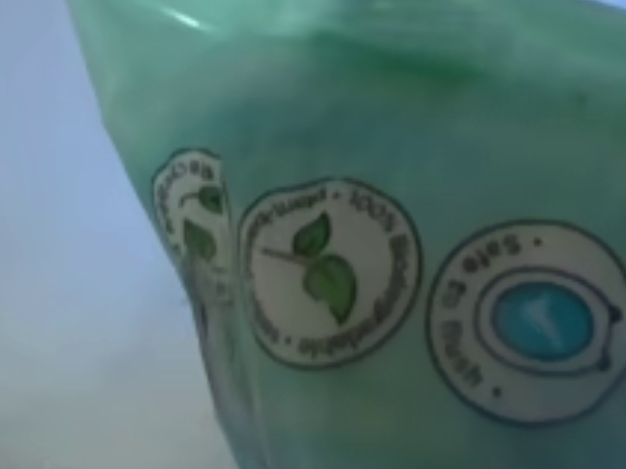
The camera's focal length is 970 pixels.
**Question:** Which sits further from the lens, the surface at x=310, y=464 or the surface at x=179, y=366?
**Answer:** the surface at x=179, y=366

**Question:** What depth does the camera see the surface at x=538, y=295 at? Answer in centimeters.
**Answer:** 7.1 cm

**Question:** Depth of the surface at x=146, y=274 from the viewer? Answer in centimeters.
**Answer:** 27.7 cm

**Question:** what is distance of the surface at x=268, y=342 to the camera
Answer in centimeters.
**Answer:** 7.5 cm

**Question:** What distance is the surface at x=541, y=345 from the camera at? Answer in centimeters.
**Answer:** 7.0 cm

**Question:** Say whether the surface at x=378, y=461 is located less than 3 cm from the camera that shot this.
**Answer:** no

